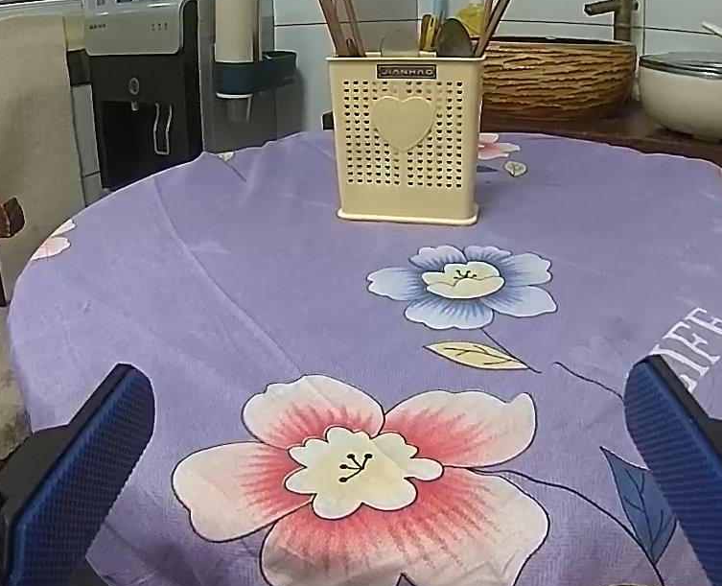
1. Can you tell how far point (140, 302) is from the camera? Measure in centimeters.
Approximately 41.0 centimeters.
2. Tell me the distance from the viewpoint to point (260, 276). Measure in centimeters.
Approximately 44.8 centimeters.
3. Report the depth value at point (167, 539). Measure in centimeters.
Approximately 23.7 centimeters.
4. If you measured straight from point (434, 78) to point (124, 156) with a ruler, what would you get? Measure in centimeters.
Approximately 92.8 centimeters.
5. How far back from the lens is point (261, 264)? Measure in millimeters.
Approximately 469 millimeters.
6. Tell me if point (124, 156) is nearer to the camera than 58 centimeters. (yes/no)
No.
